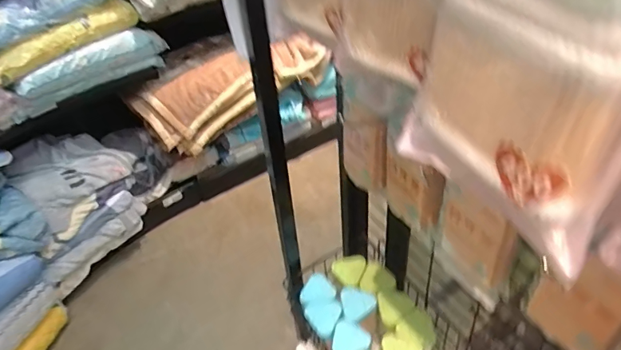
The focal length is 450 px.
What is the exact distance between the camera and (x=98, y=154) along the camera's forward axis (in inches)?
65.05

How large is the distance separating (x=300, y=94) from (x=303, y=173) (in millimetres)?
400

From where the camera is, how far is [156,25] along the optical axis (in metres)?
1.536

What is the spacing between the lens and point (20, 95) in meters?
1.272

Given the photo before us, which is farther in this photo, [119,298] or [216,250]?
[216,250]

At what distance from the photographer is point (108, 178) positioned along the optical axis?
1.592 m

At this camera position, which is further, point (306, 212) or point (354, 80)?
point (306, 212)

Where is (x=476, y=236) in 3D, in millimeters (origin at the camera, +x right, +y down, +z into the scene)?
(152, 56, 411)

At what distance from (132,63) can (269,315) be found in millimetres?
1001

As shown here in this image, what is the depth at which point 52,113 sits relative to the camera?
1437mm

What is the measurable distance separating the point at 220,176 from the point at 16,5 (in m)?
0.966

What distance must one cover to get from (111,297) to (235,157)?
73.9cm

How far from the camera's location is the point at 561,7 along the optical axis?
164mm

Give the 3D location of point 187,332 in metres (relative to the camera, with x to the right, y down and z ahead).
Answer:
(-0.436, 0.558, 1.588)

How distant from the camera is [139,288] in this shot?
1.708 metres

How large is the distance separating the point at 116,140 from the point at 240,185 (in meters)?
0.545

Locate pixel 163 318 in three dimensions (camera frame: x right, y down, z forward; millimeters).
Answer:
(-539, 525, 1635)

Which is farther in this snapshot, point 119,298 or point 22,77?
point 119,298

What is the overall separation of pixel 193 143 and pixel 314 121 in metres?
0.569

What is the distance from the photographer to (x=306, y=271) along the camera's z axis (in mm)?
677

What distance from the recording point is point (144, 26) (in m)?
1.524

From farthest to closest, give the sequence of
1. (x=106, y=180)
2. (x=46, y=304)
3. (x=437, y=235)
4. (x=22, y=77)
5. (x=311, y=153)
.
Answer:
1. (x=311, y=153)
2. (x=106, y=180)
3. (x=46, y=304)
4. (x=22, y=77)
5. (x=437, y=235)

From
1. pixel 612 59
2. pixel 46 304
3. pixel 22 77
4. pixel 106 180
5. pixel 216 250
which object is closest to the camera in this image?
pixel 612 59
